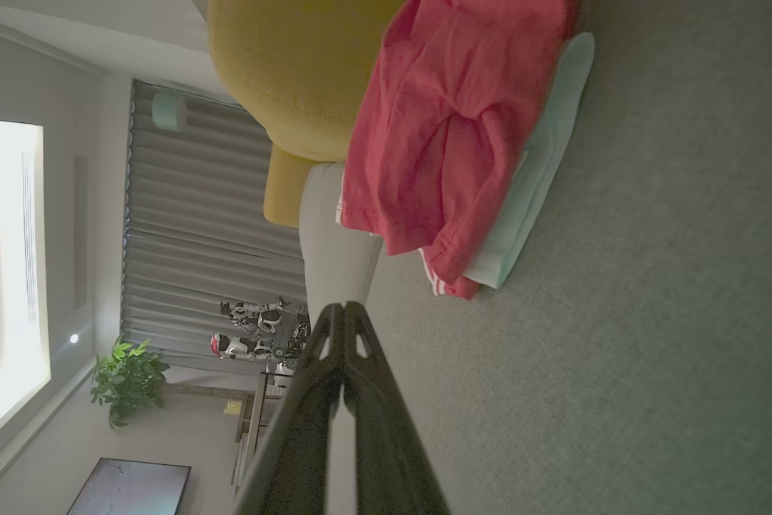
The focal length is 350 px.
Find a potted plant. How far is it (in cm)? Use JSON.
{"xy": [129, 380], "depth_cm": 330.2}
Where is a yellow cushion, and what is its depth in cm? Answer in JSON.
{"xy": [287, 174], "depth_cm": 282.2}
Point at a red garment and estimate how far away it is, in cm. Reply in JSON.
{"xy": [465, 65], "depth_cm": 16.4}
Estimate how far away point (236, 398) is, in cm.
344.7
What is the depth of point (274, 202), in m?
2.945
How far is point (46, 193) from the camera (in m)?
2.805
